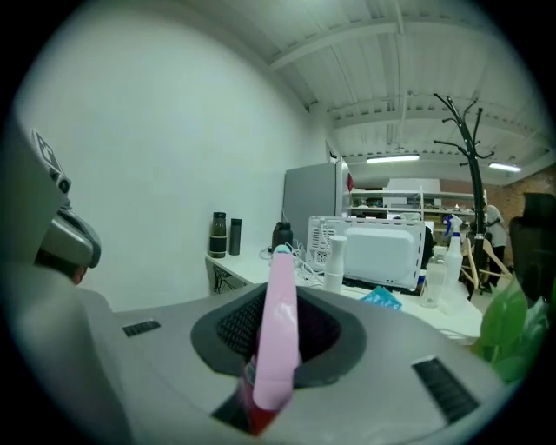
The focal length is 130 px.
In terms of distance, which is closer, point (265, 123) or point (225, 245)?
point (225, 245)

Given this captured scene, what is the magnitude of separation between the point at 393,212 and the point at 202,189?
126.70 inches

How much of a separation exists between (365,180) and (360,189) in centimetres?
80.7

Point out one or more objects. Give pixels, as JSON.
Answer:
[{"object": "spray bottle", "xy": [453, 256]}]

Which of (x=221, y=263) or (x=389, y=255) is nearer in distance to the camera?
(x=389, y=255)

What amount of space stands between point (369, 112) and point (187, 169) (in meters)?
2.613

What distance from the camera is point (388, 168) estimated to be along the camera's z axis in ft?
8.477

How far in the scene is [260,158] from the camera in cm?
98.6

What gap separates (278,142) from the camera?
1.145m

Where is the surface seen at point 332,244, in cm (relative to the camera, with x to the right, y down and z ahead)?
(14.7, 6.6, 33.9)

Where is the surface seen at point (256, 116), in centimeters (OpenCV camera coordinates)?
(-17.9, -85.7, 91.5)

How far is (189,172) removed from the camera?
60.2 centimetres

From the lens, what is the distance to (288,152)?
1.283 m

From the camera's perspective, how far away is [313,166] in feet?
3.435

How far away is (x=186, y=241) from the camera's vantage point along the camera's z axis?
0.612m

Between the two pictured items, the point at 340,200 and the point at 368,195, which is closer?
the point at 340,200

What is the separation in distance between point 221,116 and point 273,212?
2.734ft

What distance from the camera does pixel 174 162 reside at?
20.90 inches
